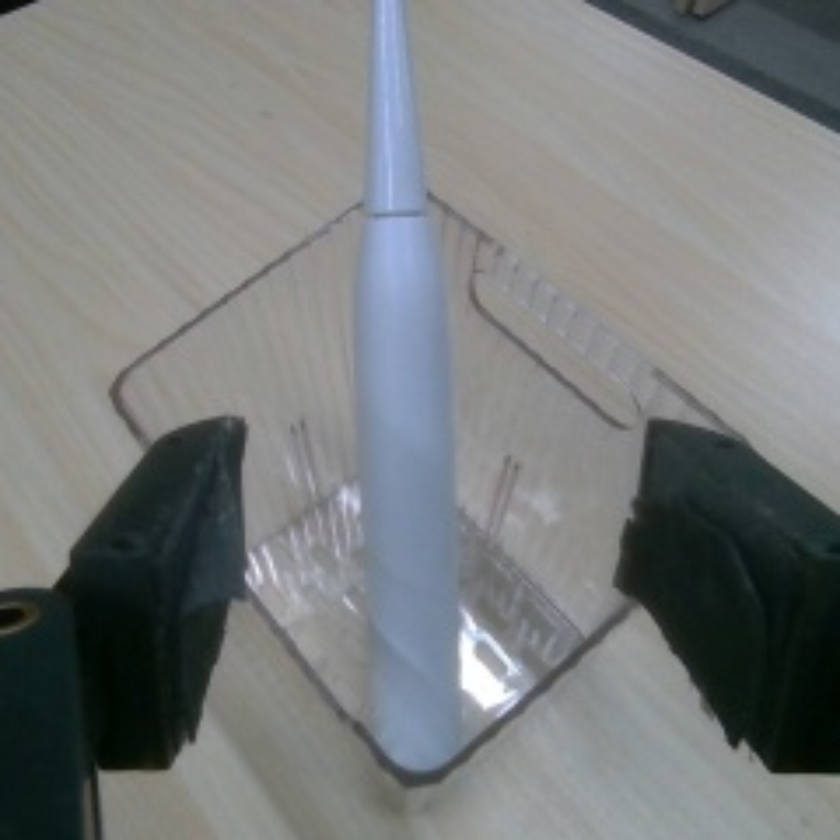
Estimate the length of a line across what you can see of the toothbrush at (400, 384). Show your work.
Physical size ≈ 2.1 cm
Opposite edges: (359, 386), (450, 383)
Size in the image = √((450 - 359)² + (386 - 383)²) = 91 px
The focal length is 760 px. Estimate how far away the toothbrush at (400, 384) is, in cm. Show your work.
Depth = focal length × physical size / size in the image = 760 × 2.1 / 91 = 17.5 cm
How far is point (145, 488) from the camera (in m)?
0.082
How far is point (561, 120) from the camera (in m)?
0.388
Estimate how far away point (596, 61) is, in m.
0.416
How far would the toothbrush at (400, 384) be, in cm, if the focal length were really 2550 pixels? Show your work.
Depth = focal length × physical size / size in the image = 2550 × 2.1 / 91 = 58.8 cm
